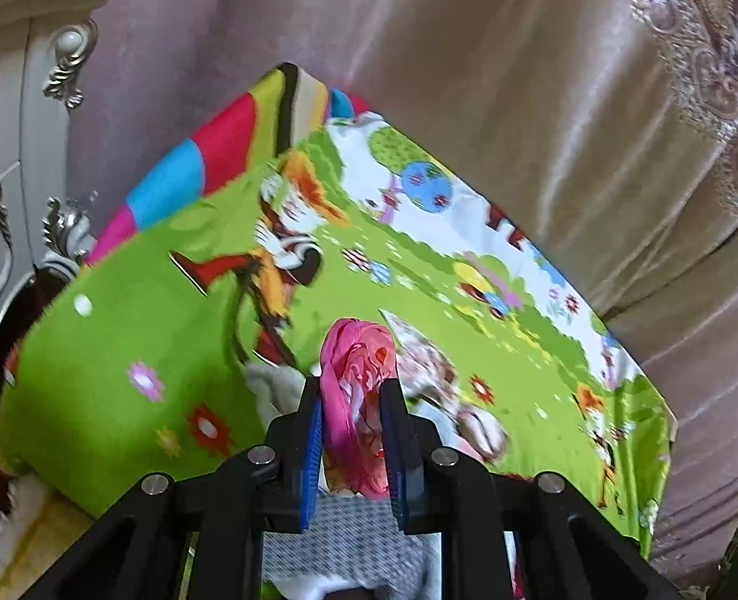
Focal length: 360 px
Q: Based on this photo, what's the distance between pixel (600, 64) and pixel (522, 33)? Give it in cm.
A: 12.5 centimetres
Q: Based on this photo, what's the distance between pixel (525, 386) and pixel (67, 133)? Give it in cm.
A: 62.7 centimetres
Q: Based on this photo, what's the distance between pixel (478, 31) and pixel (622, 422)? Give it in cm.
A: 72.7 centimetres
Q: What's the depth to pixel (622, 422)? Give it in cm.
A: 54.2 centimetres
